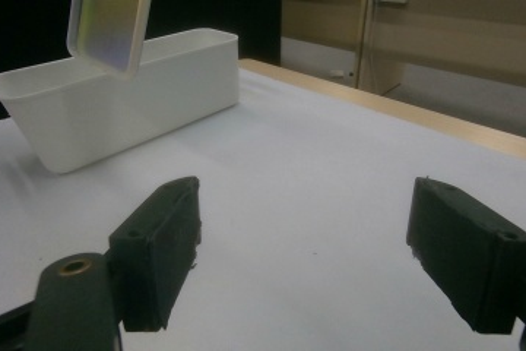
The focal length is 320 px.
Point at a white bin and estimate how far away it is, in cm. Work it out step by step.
Location: (85, 113)
Edge pixels: (20, 125), (238, 76)
Size in pixels = √((238 − 20)² + (125 − 76)²) = 223 px
True size ≈ 24.9 cm
Depth = focal length × true size ÷ size in pixels = 320 × 24.9 ÷ 223 = 35.7 cm
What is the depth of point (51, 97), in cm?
30.0
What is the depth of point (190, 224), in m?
0.09
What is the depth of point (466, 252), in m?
0.07
